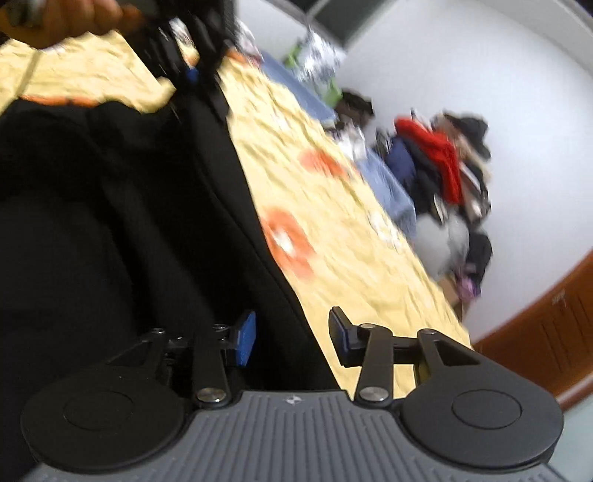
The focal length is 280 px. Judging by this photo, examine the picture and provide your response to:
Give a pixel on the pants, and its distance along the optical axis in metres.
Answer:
[111,222], 0.171 metres

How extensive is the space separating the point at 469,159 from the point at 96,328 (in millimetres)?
2093

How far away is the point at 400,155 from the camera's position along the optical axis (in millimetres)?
1572

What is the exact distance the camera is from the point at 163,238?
0.554 feet

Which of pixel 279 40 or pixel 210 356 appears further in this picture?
pixel 279 40

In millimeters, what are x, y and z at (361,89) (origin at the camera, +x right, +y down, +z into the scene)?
(734, -1730, 2600)

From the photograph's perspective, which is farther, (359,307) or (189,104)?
(359,307)

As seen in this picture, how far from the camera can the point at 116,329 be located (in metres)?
0.132

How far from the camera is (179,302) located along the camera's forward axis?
0.156 metres

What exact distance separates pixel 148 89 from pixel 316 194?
1.078ft

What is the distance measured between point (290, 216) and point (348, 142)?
1.999ft

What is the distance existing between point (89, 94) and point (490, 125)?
2.617 m

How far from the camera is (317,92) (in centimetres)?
203.9

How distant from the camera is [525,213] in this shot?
161.2 centimetres

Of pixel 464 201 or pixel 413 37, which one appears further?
pixel 413 37

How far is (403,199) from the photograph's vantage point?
879 millimetres

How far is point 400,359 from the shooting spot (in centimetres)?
9.3

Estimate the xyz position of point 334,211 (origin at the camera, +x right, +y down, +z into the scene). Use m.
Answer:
(0.067, -0.061, 0.447)
